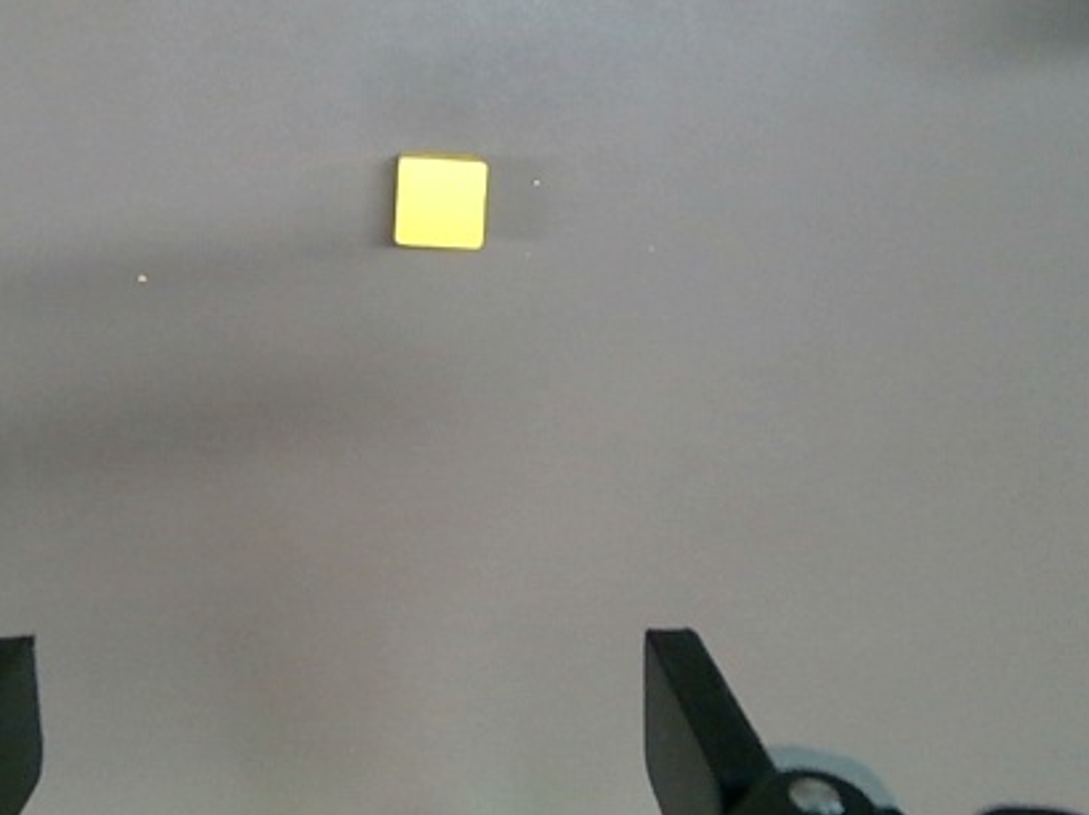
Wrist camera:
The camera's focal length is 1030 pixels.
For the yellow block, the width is 4.9 centimeters.
